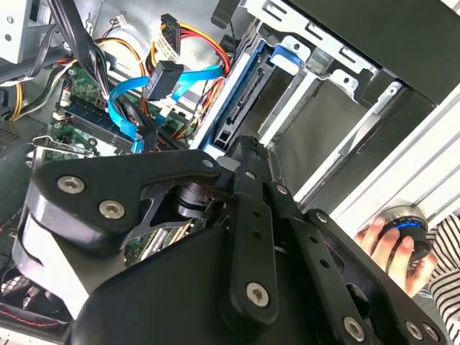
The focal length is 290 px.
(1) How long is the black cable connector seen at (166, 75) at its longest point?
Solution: 2.4 centimeters
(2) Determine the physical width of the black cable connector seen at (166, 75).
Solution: 1.3 centimeters
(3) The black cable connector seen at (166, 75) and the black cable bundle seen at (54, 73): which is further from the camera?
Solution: the black cable bundle
